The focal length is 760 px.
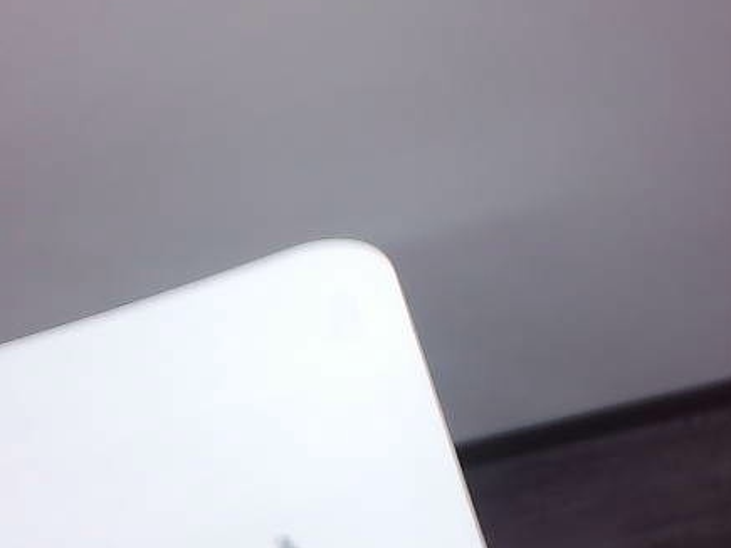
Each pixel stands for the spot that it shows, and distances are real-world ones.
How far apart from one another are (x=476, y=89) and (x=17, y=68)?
0.439 m

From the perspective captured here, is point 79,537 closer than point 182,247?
Yes

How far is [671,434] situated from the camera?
1225 millimetres

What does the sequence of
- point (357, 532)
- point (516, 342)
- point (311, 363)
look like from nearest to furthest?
1. point (357, 532)
2. point (311, 363)
3. point (516, 342)

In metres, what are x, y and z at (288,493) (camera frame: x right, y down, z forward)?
(-0.036, 0.101, 0.352)

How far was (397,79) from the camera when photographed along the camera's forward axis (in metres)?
0.773

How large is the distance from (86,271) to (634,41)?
633 mm

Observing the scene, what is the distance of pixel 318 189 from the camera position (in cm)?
83.3

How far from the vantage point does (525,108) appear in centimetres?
81.5

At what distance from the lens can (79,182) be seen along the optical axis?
2.565 feet

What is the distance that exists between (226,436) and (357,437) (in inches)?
2.73

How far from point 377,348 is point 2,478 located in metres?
0.205

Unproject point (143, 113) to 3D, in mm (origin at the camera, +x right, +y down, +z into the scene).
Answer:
(-215, -155, 749)

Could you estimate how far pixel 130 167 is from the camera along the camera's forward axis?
0.782 meters

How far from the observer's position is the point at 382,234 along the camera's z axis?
881 millimetres

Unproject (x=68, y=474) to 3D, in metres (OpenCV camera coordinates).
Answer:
(-0.151, 0.102, 0.392)

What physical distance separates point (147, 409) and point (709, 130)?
72.2 centimetres

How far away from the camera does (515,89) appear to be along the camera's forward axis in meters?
0.801

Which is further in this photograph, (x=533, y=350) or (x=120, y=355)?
(x=533, y=350)

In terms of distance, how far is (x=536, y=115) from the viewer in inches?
32.40

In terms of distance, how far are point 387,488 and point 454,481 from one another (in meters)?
0.030

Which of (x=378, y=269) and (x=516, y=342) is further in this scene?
(x=516, y=342)

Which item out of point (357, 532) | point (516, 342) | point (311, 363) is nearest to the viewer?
point (357, 532)
